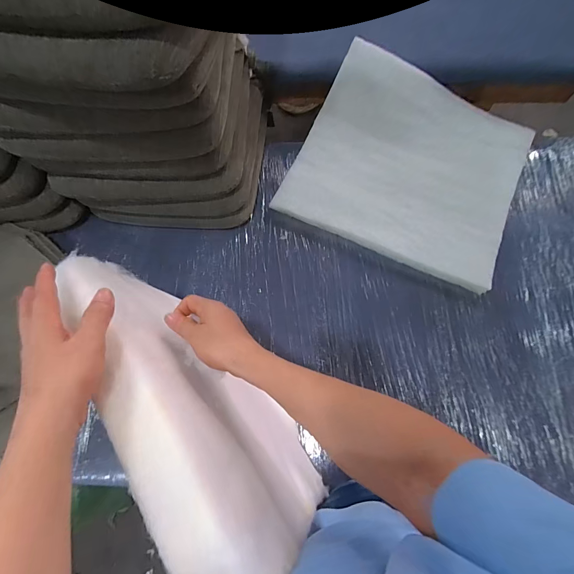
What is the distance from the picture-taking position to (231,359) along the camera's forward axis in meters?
0.39

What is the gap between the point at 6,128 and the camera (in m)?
0.58

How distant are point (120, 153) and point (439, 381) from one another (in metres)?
0.80

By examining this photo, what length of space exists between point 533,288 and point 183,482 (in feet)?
2.76

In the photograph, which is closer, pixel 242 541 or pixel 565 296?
pixel 242 541

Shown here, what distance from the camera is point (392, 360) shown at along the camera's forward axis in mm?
718

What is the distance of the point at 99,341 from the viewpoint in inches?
12.33

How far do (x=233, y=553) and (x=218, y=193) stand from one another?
64.4 centimetres

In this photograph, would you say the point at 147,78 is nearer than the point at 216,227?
Yes

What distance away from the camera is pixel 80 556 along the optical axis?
116.0 centimetres

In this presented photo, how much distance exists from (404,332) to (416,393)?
132 millimetres

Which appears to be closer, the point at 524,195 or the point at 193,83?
the point at 193,83

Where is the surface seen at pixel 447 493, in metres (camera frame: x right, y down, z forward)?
(0.135, 0.174, 0.273)

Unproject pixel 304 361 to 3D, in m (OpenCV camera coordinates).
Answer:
(0.039, 0.168, 0.731)

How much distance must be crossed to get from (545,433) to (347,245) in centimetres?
56.9

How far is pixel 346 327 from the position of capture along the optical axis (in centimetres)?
74.8

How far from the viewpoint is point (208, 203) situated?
30.04 inches

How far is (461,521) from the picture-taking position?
24.9 centimetres

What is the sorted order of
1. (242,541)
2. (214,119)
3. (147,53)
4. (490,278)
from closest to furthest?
(242,541)
(147,53)
(214,119)
(490,278)

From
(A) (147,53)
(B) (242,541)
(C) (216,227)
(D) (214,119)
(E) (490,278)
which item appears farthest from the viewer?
(C) (216,227)

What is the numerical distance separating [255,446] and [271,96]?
2.989 feet

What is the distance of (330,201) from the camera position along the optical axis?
838 mm

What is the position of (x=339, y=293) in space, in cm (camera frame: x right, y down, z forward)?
(12.6, 1.6, 77.9)
